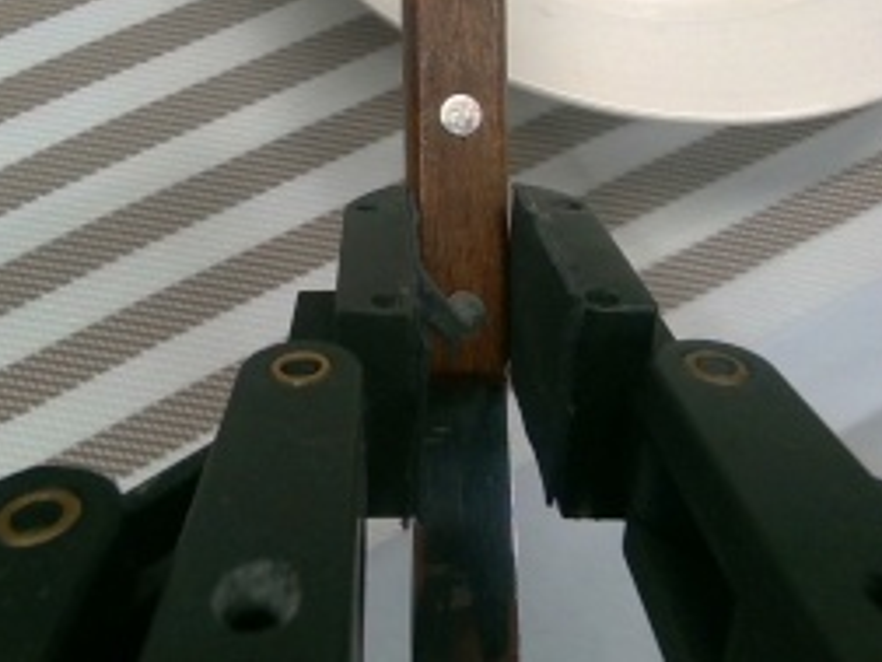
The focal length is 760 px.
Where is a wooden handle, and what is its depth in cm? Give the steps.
Pixel: (439, 8)
Edge pixels: (407, 100), (502, 98)
Apparent size = √((502 − 407)² + (100 − 98)²) = 95 px
Physical size ≈ 1.2 cm
Depth = focal length × physical size ÷ apparent size = 760 × 1.2 ÷ 95 = 9.6 cm
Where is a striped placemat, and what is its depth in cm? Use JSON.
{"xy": [36, 75], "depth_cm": 18.9}
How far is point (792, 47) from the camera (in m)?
0.166
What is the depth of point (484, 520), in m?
0.091
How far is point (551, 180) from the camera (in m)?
0.184
